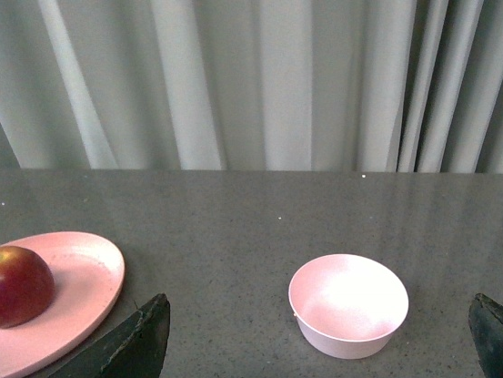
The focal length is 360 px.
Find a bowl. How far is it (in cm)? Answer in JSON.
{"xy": [348, 304], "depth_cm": 42.6}
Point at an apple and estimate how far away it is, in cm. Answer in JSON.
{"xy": [21, 283], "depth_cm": 37.3}
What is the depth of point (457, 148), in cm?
68.4
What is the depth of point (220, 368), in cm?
35.1
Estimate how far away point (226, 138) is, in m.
0.724
